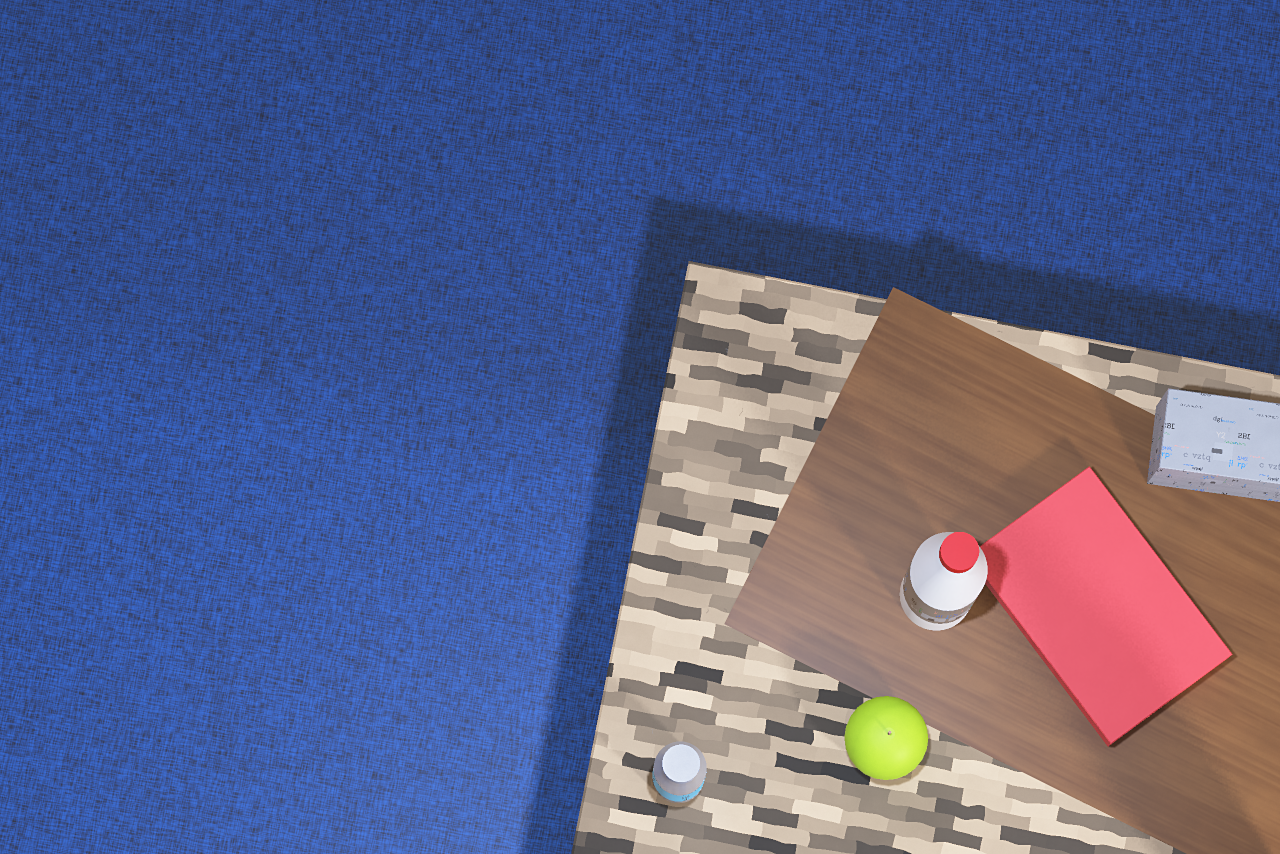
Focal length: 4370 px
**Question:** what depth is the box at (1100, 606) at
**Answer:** 359 cm

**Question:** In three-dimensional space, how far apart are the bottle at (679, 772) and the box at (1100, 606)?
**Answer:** 39 cm

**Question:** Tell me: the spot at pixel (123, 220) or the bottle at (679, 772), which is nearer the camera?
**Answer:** the bottle at (679, 772)

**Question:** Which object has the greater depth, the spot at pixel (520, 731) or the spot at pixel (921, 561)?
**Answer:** the spot at pixel (520, 731)

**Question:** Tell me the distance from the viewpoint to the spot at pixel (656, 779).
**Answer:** 351 cm

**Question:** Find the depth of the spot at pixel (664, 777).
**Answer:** 349 cm

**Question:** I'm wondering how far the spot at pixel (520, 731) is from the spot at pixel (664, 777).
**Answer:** 75 cm

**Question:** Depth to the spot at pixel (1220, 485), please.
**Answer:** 359 cm

